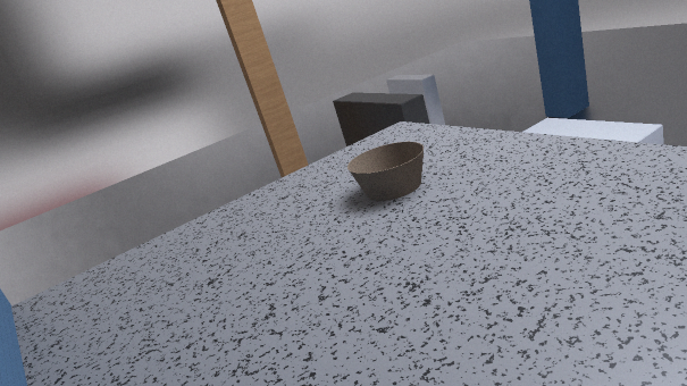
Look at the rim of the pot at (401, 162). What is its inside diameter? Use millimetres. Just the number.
134

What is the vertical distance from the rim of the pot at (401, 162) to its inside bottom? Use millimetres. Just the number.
55

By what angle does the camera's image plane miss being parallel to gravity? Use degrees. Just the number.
20

